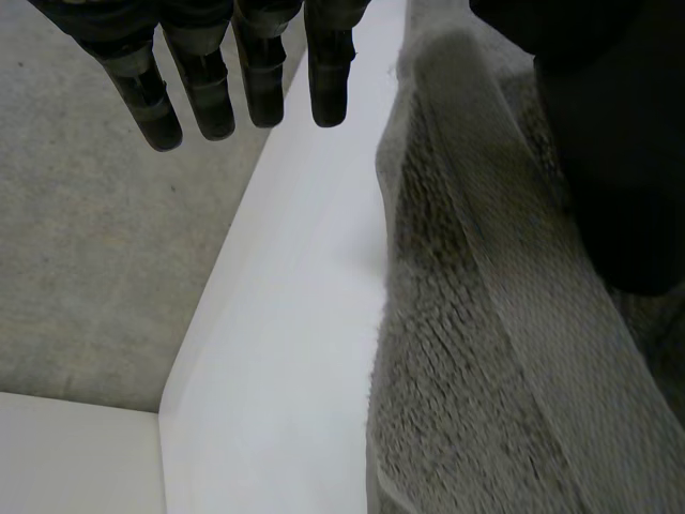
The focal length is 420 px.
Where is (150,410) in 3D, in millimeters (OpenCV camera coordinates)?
(-321, 250, 694)

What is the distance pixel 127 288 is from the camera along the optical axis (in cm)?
63.9

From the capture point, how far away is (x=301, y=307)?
36.0 centimetres

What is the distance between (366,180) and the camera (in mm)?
338

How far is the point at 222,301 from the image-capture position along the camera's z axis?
22.57 inches

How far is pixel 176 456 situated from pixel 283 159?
1.332 feet

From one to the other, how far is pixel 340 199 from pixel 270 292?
0.429 feet

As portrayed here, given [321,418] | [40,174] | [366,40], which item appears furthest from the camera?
[40,174]

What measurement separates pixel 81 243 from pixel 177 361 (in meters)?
0.232

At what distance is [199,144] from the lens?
63.1 cm

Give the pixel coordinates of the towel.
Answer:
(482, 353)

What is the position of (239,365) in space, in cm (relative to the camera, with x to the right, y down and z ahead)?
(-10.8, 10.9, 43.4)

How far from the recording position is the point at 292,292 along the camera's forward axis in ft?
1.259

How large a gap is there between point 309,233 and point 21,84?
0.439 meters

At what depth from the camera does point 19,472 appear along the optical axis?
0.469 m

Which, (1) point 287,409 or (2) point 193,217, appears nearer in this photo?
(1) point 287,409

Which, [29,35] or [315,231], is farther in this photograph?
[29,35]

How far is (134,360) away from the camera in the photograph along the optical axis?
670 mm
